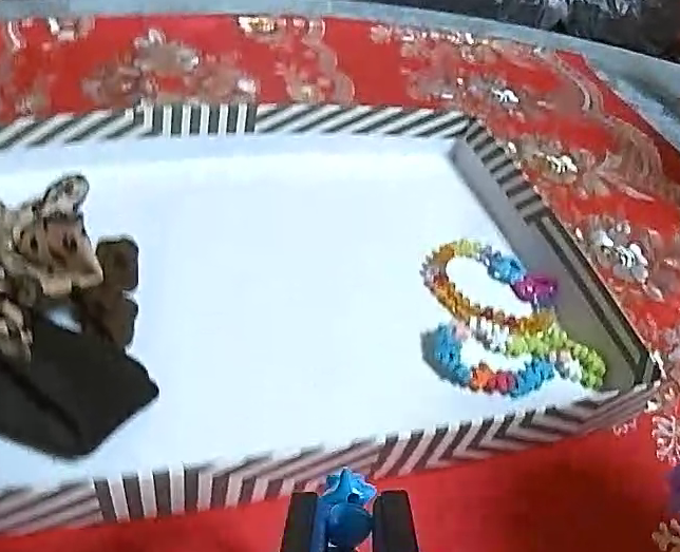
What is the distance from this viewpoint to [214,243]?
0.33 metres

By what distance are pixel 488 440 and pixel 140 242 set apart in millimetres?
195

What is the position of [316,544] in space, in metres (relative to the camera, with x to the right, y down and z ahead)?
(-0.004, 0.045, 0.103)

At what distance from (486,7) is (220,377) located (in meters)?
0.63

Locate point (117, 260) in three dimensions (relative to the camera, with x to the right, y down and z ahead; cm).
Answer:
(-8.9, -0.8, 25.2)

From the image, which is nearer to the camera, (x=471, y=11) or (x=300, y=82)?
(x=300, y=82)

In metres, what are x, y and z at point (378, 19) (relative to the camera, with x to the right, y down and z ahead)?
(0.038, -0.263, 0.628)

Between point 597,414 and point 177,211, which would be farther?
point 177,211

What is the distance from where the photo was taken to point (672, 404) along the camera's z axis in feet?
1.04

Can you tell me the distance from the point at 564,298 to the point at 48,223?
0.856 feet

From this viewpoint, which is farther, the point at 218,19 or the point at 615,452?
the point at 218,19

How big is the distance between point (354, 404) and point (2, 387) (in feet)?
0.48

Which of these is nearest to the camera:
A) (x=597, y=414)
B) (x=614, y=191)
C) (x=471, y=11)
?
(x=597, y=414)

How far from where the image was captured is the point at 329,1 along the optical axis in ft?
2.10

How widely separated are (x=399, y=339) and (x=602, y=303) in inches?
4.27

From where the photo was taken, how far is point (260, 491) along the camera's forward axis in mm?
226

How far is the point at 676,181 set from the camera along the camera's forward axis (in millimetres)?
508

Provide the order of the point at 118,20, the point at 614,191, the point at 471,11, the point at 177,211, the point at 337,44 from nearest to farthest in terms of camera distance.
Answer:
the point at 177,211
the point at 614,191
the point at 118,20
the point at 337,44
the point at 471,11

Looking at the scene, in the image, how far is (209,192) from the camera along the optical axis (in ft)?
1.18

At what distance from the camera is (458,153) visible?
43.2 centimetres

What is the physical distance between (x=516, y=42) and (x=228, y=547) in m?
0.58

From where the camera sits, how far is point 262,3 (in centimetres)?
59.5

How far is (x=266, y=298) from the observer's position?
0.31 meters
